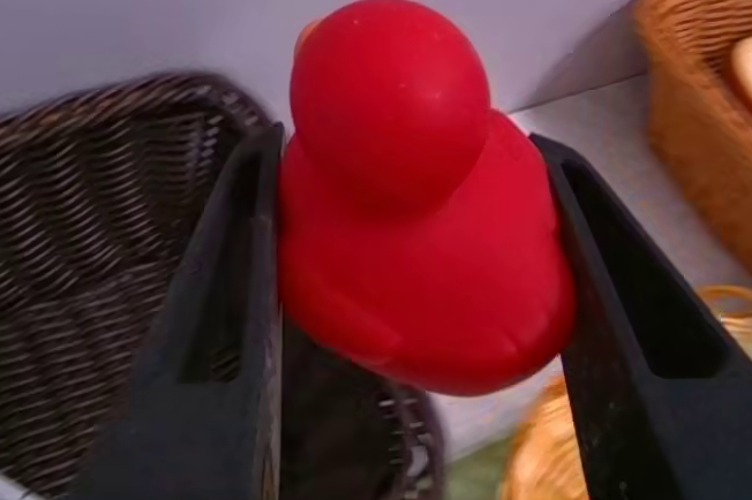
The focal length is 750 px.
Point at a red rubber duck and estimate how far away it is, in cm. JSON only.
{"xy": [426, 278], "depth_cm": 10.6}
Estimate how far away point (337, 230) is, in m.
0.110
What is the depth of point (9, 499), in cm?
28.6
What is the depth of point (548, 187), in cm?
12.0
